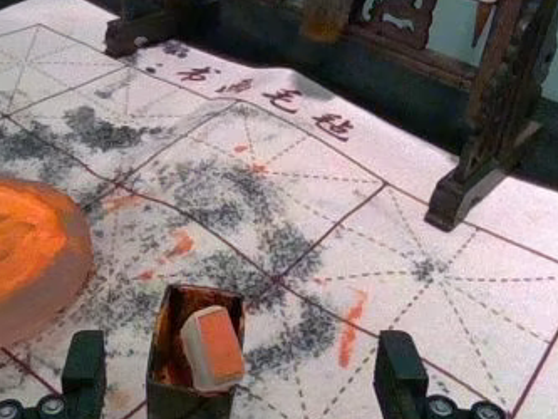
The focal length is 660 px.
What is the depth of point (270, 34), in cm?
48.9
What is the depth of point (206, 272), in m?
0.28
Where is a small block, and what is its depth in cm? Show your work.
Position in the image: (217, 346)
Endpoints: (200, 310), (224, 390)
Size in pixels = sqrt((224 - 200)^2 + (390 - 310)^2) = 84 px
Actual size: about 2.3 cm
Depth = focal length * actual size / size in pixels = 660 * 2.3 / 84 = 18.1 cm
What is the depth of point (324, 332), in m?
0.26
